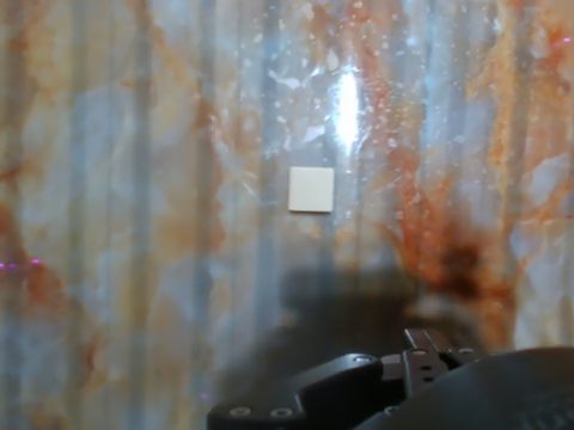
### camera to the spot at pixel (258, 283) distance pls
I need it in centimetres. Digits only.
40.2

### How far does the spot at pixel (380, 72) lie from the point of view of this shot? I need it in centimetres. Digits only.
38.7

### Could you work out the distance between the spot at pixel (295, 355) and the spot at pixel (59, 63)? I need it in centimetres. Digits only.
27.0

